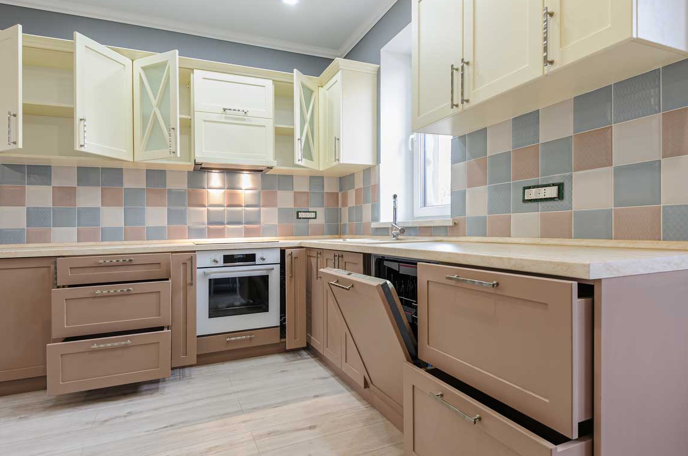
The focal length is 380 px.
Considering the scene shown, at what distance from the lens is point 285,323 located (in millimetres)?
2781

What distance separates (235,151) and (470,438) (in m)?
2.50

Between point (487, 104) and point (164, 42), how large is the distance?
8.61 feet

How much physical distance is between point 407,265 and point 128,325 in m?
1.66

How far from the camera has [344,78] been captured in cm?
290

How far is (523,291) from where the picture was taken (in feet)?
2.99

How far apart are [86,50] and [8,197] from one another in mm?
1135

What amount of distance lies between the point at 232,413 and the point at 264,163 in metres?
1.80

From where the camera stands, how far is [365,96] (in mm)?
2976

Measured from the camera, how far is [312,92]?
10.5ft

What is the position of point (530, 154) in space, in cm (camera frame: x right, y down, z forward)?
(82, -32, 168)

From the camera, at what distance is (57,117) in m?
2.66

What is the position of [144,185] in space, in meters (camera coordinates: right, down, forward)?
(-1.55, -0.33, 2.92)

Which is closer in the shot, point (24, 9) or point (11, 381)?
point (11, 381)

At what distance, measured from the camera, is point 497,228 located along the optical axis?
72.5 inches

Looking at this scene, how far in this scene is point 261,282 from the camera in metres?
2.73

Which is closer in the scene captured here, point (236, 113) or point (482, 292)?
point (482, 292)

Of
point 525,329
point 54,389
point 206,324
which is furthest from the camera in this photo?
point 206,324

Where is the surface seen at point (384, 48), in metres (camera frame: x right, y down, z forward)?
(0.30, -1.34, 2.86)

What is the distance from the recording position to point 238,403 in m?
2.01

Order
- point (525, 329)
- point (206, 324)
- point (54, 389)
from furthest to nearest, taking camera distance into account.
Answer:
point (206, 324)
point (54, 389)
point (525, 329)

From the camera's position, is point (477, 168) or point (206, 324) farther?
point (206, 324)

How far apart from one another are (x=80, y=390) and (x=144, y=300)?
570 mm
